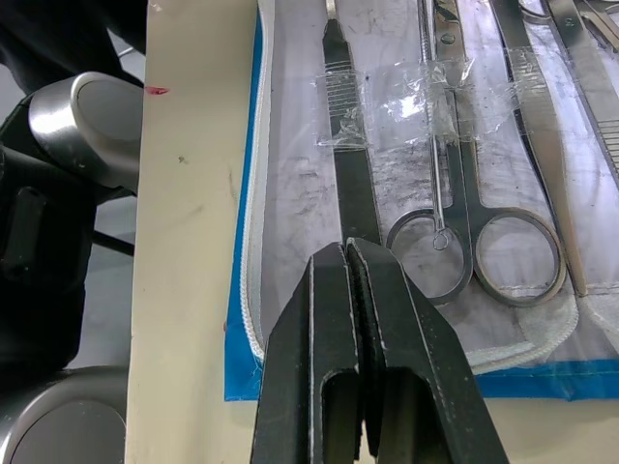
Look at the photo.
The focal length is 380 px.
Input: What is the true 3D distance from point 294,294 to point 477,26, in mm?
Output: roughly 122 mm
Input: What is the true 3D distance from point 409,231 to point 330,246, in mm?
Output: roughly 23 mm
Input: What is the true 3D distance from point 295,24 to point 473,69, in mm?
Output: roughly 68 mm
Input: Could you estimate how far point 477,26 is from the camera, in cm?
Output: Its depth is about 13.6 cm.
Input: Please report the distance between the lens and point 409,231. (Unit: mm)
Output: About 108 mm from the camera.
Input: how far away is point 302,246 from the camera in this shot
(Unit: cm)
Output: That's 11.0 cm.
